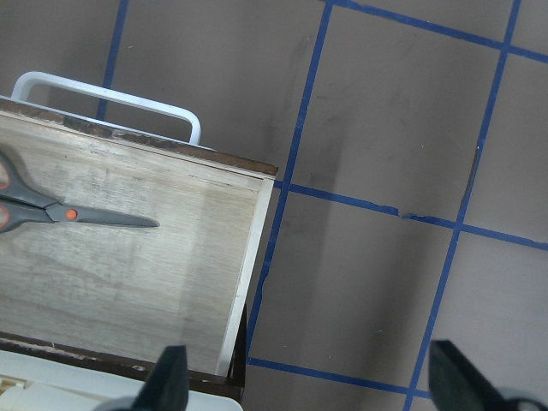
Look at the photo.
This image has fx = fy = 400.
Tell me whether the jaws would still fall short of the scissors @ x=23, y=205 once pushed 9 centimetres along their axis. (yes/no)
yes
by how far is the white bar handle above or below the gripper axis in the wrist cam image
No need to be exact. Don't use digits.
fifteen centimetres up
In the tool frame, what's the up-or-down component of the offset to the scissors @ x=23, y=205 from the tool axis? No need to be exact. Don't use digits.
four centimetres up
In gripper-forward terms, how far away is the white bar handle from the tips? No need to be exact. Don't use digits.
twenty centimetres
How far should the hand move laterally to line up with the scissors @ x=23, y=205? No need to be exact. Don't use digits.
twenty-five centimetres to the left
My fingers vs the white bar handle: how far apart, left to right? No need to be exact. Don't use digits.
twenty-three centimetres to the left
